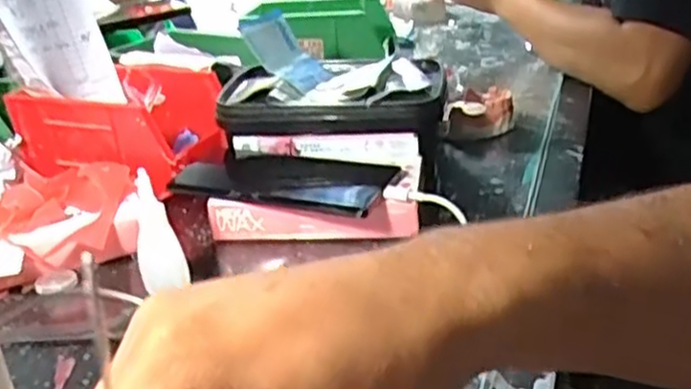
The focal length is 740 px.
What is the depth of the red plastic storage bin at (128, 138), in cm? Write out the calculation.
Endpoints: (13, 130), (222, 131)
Actual size ≈ 18.2 cm
Apparent size = √((222 - 13)² + (131 - 130)²) = 209 px
Distance = focal length × actual size / apparent size = 740 × 18.2 / 209 = 64.4 cm
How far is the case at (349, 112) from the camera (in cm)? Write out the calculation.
Endpoints: (218, 99), (446, 95)
Actual size ≈ 19.3 cm
Apparent size = √((446 - 218)² + (99 - 95)²) = 228 px
Distance = focal length × actual size / apparent size = 740 × 19.3 / 228 = 62.6 cm
